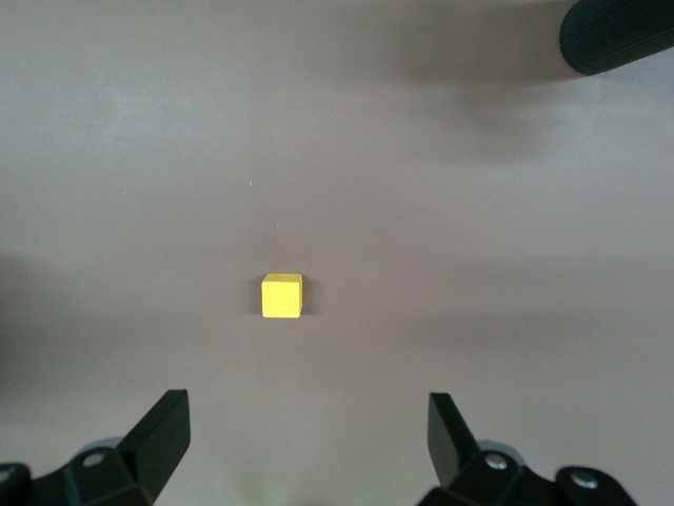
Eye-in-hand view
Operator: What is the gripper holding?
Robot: Nothing
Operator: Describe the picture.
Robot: A small yellow block sits on a plain grey surface between two black gripper fingers, with part of a dark, ridged, rounded object at the top right.
Operator: Could you tell me how far apart the yellow block near x=281, y=294 and the spot at x=310, y=446 really are? Answer in inches. Return JSON.
Robot: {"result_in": 10.7}
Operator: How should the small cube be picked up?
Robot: Center the open jaws around it, lower them, and close gently on two opposite sides.
